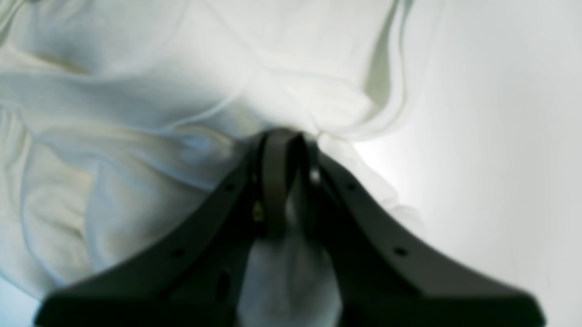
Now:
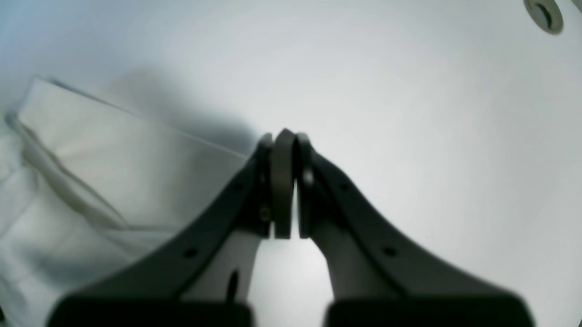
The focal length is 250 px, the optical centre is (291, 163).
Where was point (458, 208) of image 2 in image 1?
out of view
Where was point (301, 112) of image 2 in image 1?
out of view
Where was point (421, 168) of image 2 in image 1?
out of view
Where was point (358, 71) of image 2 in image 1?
out of view
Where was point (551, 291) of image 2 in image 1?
out of view
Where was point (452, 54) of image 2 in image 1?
out of view
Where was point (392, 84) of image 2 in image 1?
out of view
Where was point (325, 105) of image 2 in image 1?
out of view
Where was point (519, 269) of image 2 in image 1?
out of view
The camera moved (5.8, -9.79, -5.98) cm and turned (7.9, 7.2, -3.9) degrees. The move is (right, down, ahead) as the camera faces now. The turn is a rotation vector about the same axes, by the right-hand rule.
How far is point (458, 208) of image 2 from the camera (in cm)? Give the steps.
Same point in image 1: out of view, so can't triangulate
Depth by eye ~ 22.5 cm
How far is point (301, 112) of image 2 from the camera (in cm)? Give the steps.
Same point in image 1: out of view, so can't triangulate
Depth by eye ~ 21.7 cm
